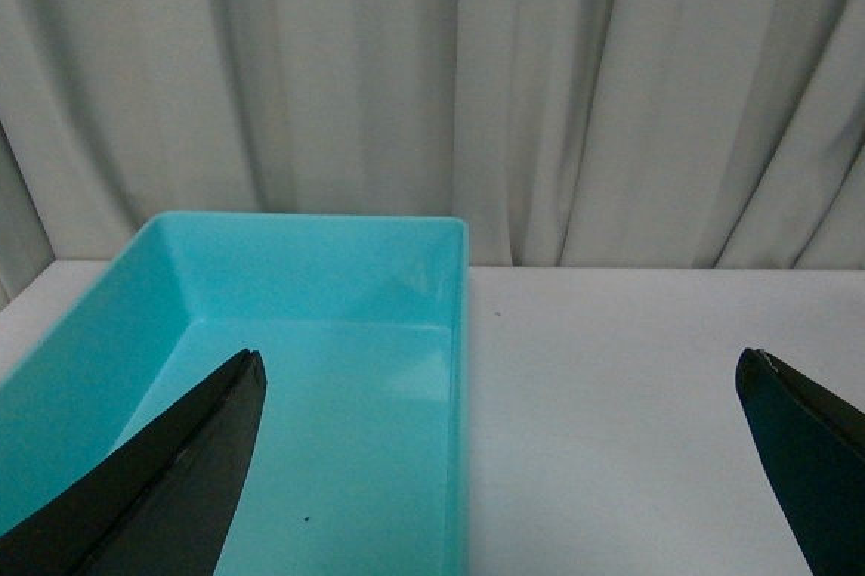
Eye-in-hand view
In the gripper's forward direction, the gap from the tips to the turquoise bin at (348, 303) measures 12.2 inches.
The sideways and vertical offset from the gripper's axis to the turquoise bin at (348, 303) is 3.2 inches left and 8.8 inches down.
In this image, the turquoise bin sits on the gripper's left.
